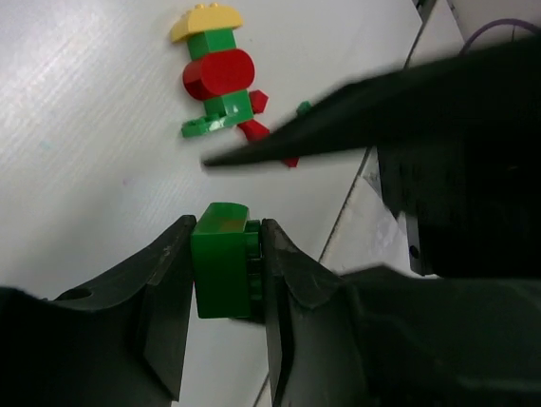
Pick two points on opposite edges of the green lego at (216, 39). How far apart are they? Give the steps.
Physical size: about 4.2 cm
Edges: (189, 48), (232, 35)
Size in the image = sqrt((232 - 189)^2 + (48 - 35)^2) = 45 px
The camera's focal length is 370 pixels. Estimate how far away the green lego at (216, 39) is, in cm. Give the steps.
Distance = focal length * physical size / size in the image = 370 * 4.2 / 45 = 34.5 cm
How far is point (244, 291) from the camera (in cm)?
12.8
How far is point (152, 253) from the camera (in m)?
0.104
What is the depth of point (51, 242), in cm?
27.8
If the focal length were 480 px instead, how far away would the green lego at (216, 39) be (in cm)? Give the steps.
Distance = focal length * physical size / size in the image = 480 * 4.2 / 45 = 44.8 cm
